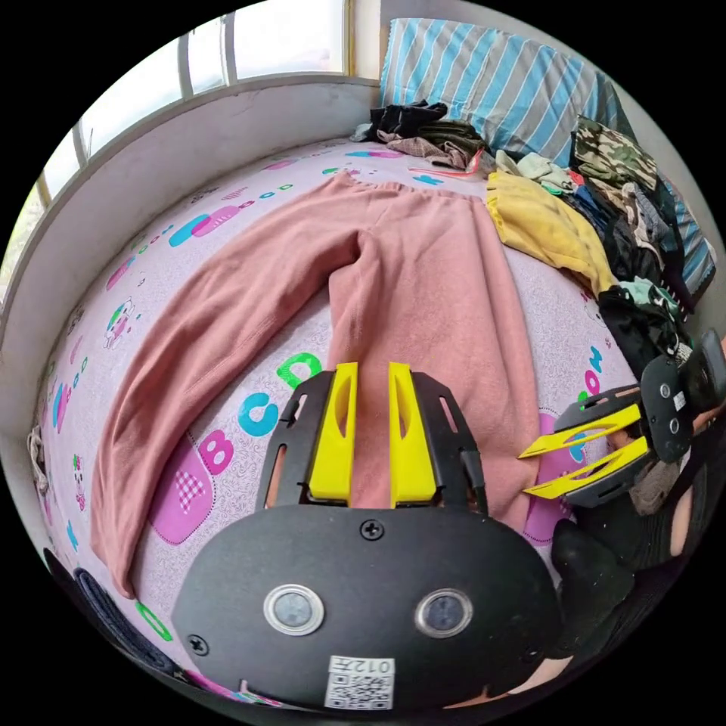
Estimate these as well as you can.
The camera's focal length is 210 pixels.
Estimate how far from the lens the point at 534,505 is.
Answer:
15.2 centimeters
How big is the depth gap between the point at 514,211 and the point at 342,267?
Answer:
4.8 centimeters
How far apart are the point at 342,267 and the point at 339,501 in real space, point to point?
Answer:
26.9 centimeters
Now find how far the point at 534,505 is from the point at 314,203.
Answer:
57.2 centimeters
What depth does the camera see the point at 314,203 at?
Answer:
33.2 centimeters
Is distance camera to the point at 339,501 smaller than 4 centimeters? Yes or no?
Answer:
no
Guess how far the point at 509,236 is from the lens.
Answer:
32.0 centimeters
